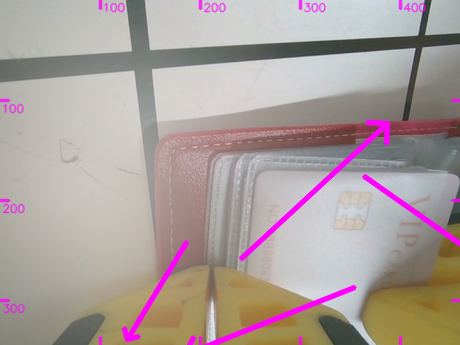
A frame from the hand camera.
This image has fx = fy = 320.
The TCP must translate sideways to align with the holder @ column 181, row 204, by 0.8 cm left.
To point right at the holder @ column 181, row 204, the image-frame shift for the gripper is up.
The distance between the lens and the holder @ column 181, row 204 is 8.2 cm.
